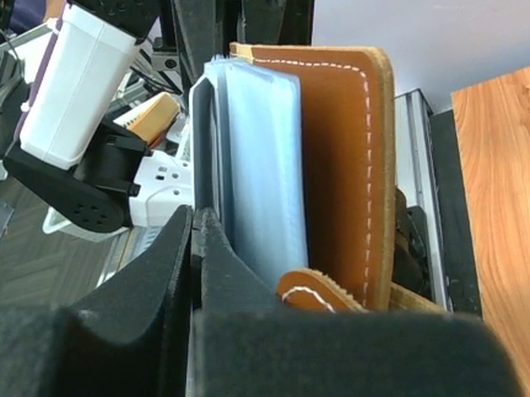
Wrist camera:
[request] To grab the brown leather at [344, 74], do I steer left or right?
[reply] I'm going with right.
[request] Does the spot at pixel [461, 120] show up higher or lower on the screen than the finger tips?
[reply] The spot at pixel [461, 120] is higher in the shot.
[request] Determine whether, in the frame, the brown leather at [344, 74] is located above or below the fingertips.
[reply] In the frame, the brown leather at [344, 74] is above the fingertips.
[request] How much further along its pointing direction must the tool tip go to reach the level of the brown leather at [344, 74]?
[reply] 0.012m or so.
